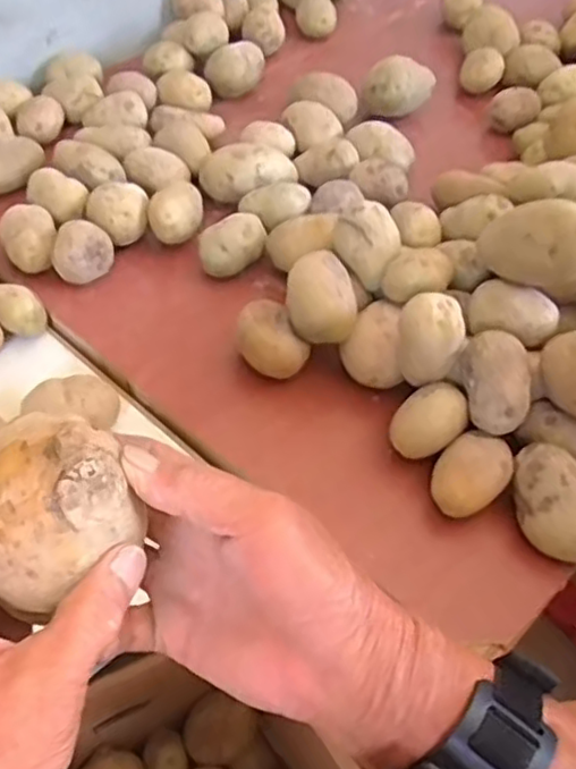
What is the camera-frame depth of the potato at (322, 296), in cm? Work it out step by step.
Opposite edges: (322, 249), (322, 344)
Physical size across the view ≈ 7.5 cm
Size in the image = 344 - 249 = 95 px
Focal length ≈ 740 px
Distance = focal length × physical size / size in the image = 740 × 7.5 / 95 = 58.4 cm
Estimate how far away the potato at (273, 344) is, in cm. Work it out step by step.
Opposite edges: (245, 305), (292, 377)
Physical size across the view ≈ 7.0 cm
Size in the image = √((292 - 245)² + (377 - 305)²) = 86 px
Distance = focal length × physical size / size in the image = 740 × 7.0 / 86 = 60.2 cm
